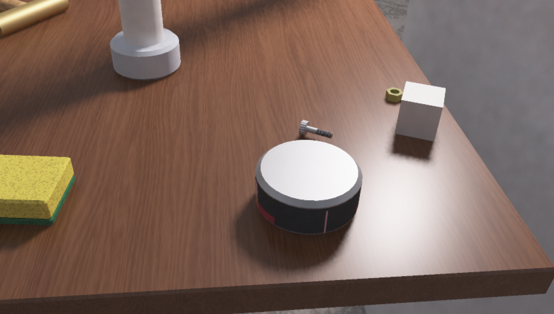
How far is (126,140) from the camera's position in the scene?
1.637 feet

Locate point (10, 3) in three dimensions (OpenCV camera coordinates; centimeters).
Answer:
(-35.0, -20.1, 69.6)

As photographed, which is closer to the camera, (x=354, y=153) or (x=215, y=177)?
(x=215, y=177)

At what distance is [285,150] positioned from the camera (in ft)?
1.432

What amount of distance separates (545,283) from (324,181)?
0.183 meters

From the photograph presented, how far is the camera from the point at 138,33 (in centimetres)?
57.2

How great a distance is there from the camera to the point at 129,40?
0.580 metres

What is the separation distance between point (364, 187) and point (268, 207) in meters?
0.097

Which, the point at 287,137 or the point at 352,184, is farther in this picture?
the point at 287,137

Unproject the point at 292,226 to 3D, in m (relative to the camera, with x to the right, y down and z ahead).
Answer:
(0.012, 0.053, 0.401)

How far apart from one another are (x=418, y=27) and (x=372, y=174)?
621 millimetres

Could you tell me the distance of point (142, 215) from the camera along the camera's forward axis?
419mm

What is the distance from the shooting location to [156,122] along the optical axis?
52.6 cm

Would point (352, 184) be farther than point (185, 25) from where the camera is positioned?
No

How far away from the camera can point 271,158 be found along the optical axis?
0.427m

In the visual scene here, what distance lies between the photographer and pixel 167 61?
588mm

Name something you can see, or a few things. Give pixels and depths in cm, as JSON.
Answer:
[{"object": "nut", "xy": [394, 94], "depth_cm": 57.0}, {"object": "can", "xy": [308, 186], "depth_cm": 40.0}, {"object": "bolt", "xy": [312, 130], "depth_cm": 50.8}, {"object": "block", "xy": [420, 110], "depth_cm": 50.2}]

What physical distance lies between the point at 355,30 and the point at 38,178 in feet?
1.534
